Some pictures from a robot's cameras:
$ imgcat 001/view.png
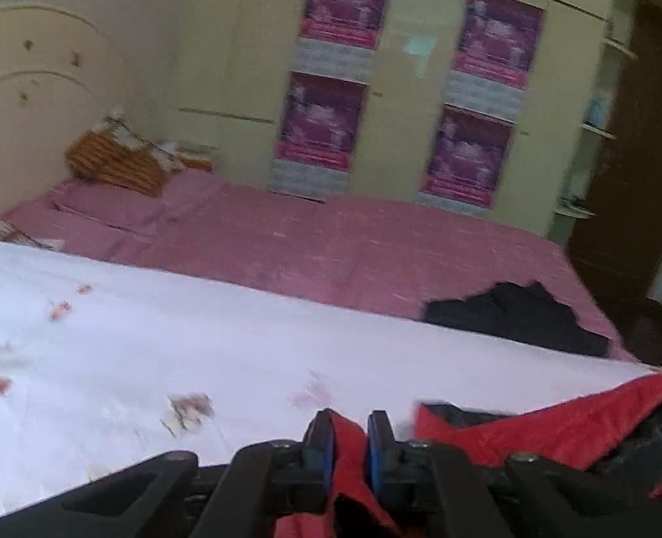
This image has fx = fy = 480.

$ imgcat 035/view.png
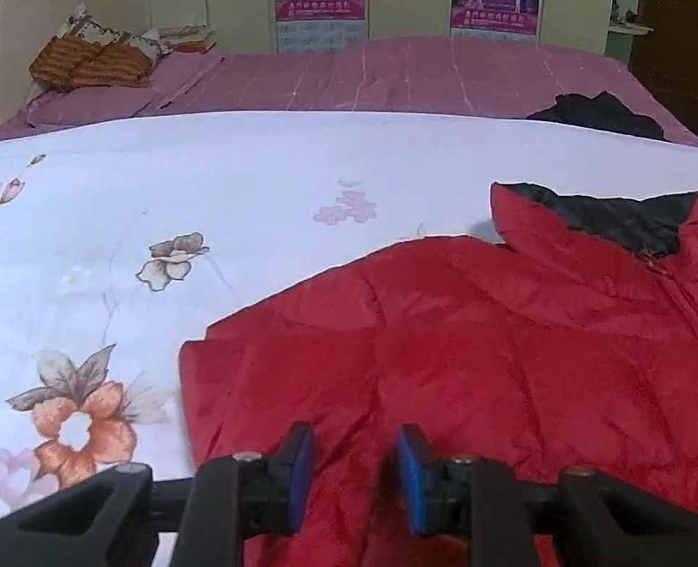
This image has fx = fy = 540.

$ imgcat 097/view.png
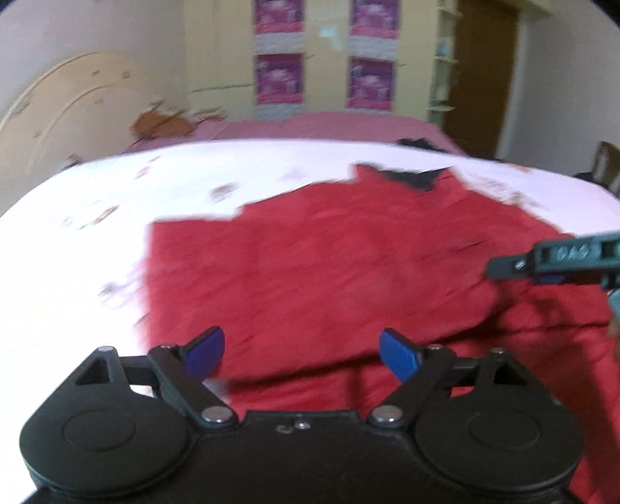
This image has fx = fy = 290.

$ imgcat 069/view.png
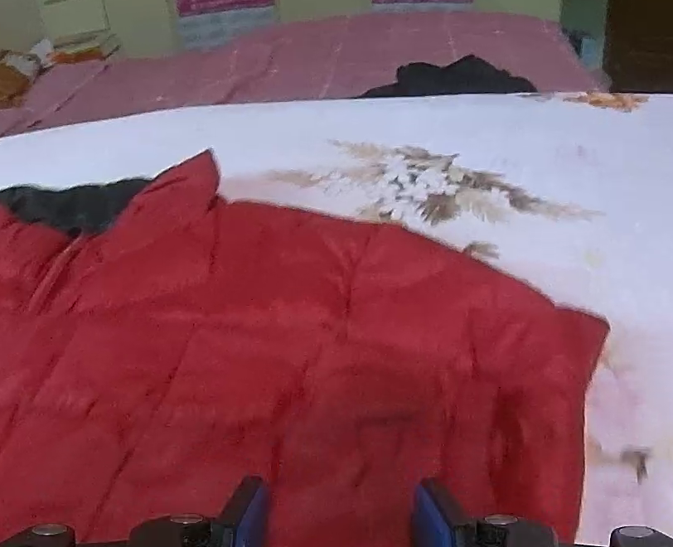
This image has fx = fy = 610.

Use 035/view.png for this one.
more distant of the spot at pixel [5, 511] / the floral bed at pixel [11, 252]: the floral bed at pixel [11, 252]
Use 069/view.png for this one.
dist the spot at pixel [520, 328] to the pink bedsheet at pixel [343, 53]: 141 cm
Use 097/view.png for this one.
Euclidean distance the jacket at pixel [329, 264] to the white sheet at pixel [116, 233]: 28 cm
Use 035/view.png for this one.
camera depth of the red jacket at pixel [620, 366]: 20 cm
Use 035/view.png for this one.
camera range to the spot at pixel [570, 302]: 24 cm
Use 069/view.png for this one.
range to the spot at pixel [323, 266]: 31 cm
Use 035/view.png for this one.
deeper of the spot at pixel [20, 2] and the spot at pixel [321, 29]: the spot at pixel [321, 29]
